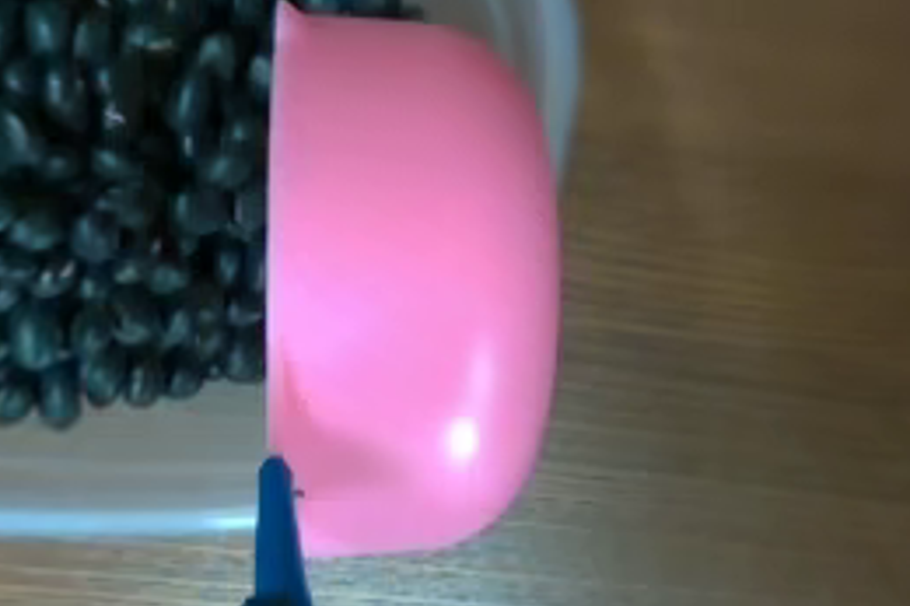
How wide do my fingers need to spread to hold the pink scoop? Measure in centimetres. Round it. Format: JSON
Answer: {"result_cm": 4}
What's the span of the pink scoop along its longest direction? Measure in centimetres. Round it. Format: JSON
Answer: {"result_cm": 7}
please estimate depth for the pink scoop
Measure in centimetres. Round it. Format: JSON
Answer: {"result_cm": 15}
